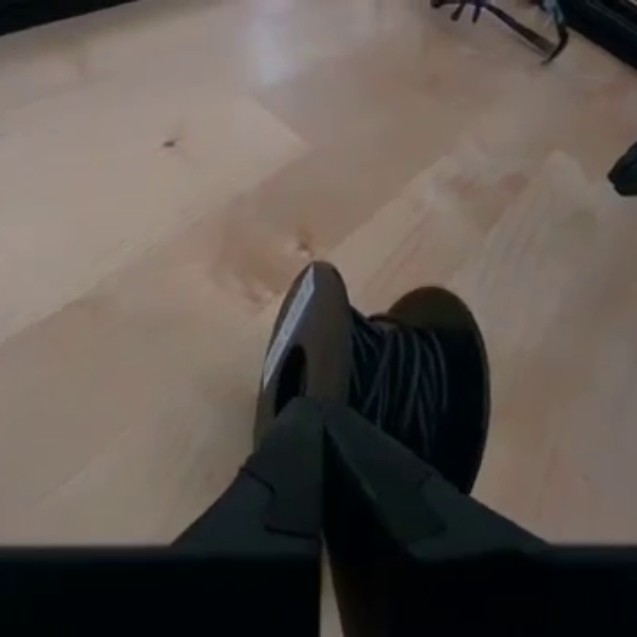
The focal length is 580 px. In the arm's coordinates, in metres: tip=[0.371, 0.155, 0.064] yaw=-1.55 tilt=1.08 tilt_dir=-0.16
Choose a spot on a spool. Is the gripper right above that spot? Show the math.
Spool: pixel (402, 376)
Where the gripper would land: (226, 535)
Gap right in the image ≈ 0.032 m
Gap up in the image ≈ 0.027 m
Image right, in the arm's axes = (cos(yaw), sin(yaw)) = (cos(-1.55), sin(-1.55)) = (0.021, -1.000)
Image up, in the arm's axes = (-sin(yaw), cos(yaw)) = (1.000, 0.021)
Move = gap right × image right + gap up × image up = 0.032 × (0.021, -1.000) + 0.027 × (1.000, 0.021) = (0.028, -0.031) m
Goal = tip + move = (0.371, 0.155) + (0.028, -0.031) = (0.399, 0.124) m
Distance to move = √(0.028² + (-0.031)²) = 0.042 m
Lined up (within 0.02 m)? 0.042 ≥ 0.02, so no
